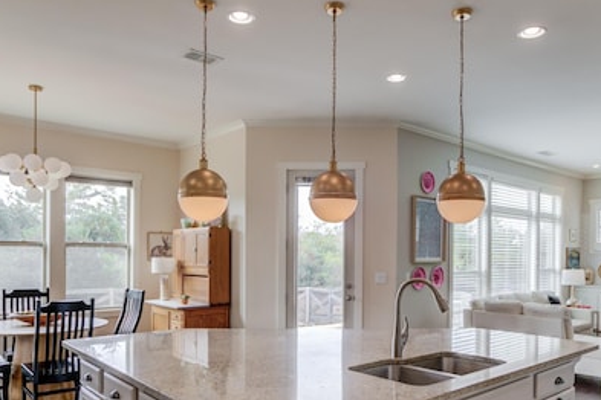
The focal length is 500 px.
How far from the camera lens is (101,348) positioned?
258 centimetres

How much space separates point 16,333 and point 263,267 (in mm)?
2407

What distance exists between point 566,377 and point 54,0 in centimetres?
365

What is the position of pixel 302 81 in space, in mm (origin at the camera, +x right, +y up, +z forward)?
(18, 994, 4388)

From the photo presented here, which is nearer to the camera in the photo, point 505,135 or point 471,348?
point 471,348

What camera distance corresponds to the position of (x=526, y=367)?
7.45 ft

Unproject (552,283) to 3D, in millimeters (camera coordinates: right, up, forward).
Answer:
(4281, -1423, 8260)

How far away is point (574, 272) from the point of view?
806cm

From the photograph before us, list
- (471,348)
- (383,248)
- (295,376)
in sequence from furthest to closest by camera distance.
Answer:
1. (383,248)
2. (471,348)
3. (295,376)

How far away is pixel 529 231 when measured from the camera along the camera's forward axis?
25.5ft

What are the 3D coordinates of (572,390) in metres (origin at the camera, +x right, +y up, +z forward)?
(1.58, -1.10, 2.76)

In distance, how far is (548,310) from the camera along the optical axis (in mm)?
5523

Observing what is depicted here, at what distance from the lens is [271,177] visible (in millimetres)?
5574

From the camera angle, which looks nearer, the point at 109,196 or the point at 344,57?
the point at 344,57

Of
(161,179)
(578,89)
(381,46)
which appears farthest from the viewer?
(161,179)

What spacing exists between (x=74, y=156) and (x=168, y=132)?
1.15m

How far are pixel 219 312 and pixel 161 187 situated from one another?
2100 millimetres

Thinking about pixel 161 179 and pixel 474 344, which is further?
pixel 161 179

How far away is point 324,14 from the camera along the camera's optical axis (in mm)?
3190

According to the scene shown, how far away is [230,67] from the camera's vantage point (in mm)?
4119

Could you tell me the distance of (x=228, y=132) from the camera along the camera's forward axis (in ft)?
19.6

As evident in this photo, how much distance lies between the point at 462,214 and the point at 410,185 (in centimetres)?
284

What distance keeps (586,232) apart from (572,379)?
7.26 meters
